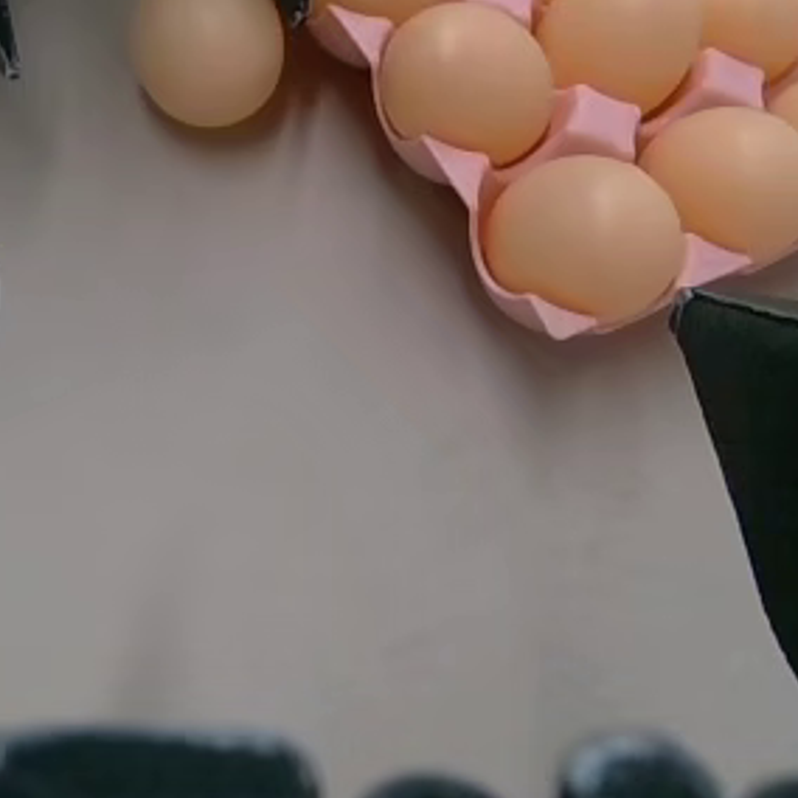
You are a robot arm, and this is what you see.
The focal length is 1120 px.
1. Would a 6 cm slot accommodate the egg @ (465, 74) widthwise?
Yes
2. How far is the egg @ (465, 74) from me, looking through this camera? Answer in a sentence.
The distance from the camera to the egg @ (465, 74) is 256 mm.
